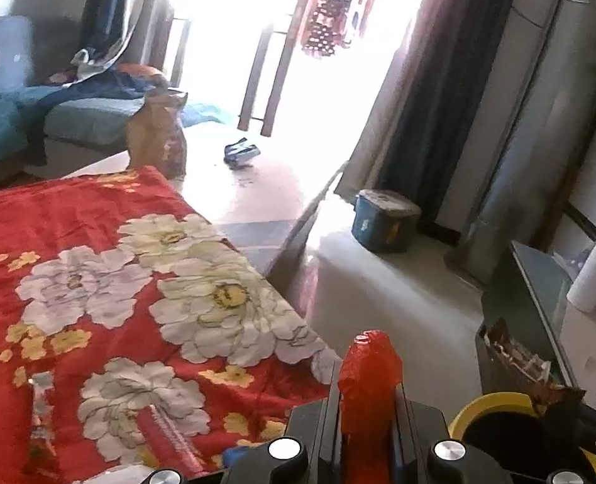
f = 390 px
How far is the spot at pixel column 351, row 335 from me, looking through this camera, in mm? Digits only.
1324
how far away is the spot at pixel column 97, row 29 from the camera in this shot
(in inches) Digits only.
81.1
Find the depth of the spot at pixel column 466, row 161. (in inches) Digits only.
77.1
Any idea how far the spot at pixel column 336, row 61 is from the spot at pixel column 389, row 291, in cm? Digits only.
200.2
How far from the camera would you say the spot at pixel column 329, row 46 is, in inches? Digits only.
107.6
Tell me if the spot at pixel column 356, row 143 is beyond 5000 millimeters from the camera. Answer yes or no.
No
